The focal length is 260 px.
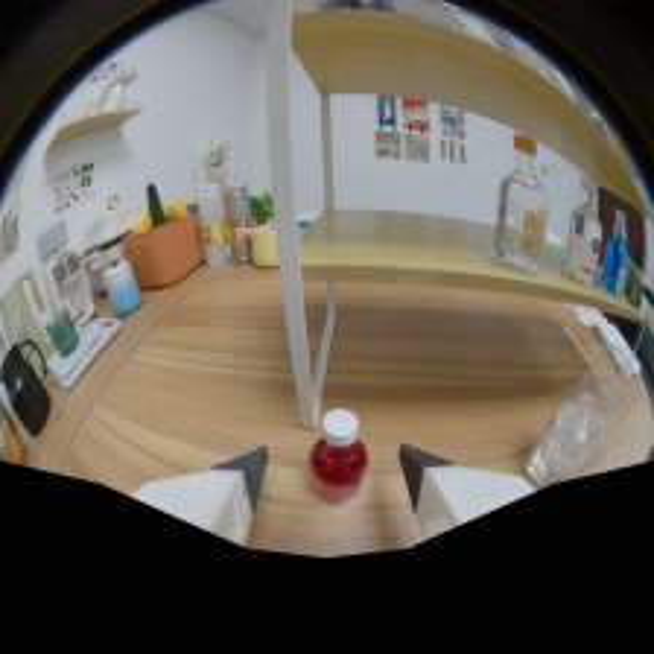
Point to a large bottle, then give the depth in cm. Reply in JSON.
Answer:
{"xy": [524, 205], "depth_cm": 10.5}

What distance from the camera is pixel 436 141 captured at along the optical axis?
1344 mm

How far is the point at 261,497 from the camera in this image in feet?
0.551

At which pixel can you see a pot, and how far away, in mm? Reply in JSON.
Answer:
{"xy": [164, 252], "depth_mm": 465}

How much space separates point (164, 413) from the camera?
0.767 ft

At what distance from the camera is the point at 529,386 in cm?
24.1

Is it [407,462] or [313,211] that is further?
[313,211]

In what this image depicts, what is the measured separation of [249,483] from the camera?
99 millimetres

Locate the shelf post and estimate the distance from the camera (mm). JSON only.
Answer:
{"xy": [293, 220], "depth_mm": 119}

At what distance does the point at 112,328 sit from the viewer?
35.7cm

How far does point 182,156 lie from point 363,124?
1.250 metres

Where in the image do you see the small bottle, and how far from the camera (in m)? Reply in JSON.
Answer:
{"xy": [337, 456], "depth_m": 0.132}

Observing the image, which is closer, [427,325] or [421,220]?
[421,220]

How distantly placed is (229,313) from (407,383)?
29.9cm

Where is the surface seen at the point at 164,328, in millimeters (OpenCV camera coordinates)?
(-279, -1, 376)

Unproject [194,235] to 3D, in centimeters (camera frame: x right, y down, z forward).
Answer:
(-33.0, -23.3, 54.1)

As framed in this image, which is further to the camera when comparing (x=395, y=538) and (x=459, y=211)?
(x=459, y=211)

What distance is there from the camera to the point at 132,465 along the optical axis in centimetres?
17.1

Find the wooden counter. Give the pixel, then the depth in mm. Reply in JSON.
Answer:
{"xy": [191, 381], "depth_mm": 277}

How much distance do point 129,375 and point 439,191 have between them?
2.024 metres

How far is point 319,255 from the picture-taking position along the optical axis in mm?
145

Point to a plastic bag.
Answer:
[573, 436]

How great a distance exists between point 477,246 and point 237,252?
52.9cm
